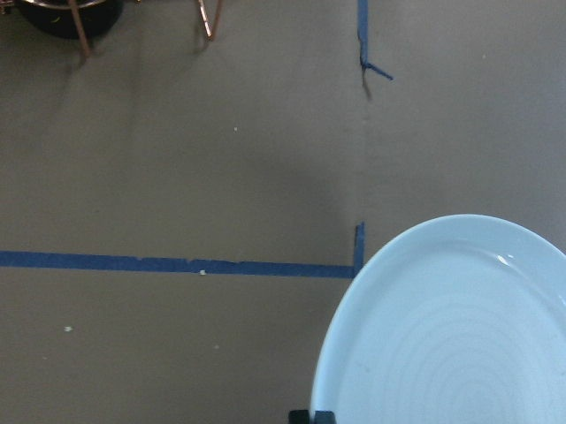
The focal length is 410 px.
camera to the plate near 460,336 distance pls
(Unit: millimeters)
208mm
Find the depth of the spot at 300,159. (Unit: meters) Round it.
0.33m
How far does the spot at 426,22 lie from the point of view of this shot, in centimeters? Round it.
39cm
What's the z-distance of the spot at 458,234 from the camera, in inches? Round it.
8in
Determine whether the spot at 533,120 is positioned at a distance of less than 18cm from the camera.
no
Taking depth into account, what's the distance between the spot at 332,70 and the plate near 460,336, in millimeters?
236mm
